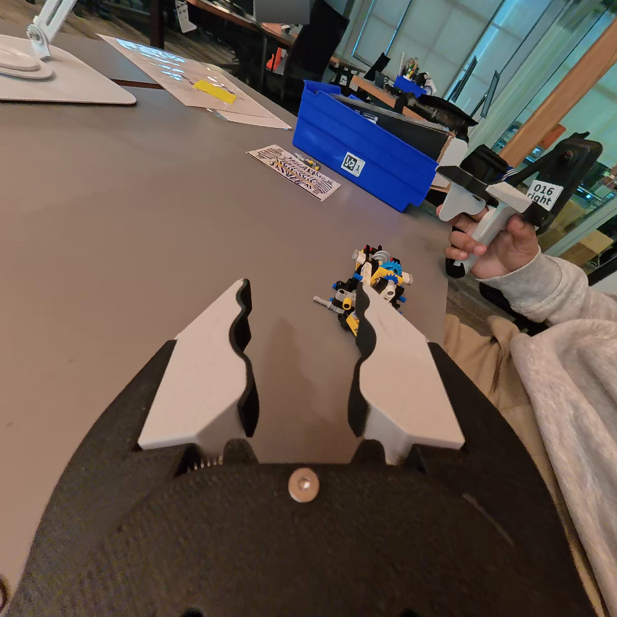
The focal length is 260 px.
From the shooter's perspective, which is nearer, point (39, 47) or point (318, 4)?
point (39, 47)

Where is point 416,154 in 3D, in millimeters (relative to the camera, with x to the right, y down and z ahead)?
(188, -267, 448)

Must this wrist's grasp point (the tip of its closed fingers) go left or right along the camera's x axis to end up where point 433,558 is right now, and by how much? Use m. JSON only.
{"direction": "right", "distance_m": 0.020}

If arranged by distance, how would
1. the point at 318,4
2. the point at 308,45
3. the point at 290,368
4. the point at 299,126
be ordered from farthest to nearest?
the point at 308,45, the point at 318,4, the point at 299,126, the point at 290,368

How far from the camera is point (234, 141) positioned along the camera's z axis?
42.5 cm

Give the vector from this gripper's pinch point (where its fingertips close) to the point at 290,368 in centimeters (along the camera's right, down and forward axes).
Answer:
(-1.4, 6.0, 4.4)

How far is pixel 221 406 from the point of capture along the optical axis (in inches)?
2.72

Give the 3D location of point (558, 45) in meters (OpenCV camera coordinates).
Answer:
(3.698, -3.882, 3.821)

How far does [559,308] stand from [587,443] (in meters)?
0.235

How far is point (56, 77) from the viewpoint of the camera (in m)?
0.323

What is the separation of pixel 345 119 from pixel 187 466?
0.557 m

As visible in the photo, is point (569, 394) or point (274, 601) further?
point (569, 394)

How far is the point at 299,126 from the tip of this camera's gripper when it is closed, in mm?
486

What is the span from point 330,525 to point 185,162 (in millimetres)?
390

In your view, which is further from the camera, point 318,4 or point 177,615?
point 318,4

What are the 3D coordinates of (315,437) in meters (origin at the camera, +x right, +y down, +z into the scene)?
(0.004, 0.085, 0.170)

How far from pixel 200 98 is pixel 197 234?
0.415 meters

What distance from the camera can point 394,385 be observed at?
0.248 ft

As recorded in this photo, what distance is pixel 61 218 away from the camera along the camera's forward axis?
201mm

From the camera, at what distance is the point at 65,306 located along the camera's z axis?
0.161 meters

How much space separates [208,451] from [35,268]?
196 millimetres

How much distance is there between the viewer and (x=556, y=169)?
32.7cm

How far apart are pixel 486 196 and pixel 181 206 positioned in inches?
14.81

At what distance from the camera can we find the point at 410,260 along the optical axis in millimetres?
400

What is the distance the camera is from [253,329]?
8.09 inches

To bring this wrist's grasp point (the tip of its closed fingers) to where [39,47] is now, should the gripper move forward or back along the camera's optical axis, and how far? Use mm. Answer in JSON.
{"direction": "forward", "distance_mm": 187}

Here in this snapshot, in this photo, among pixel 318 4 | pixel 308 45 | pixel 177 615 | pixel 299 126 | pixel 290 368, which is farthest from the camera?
pixel 308 45
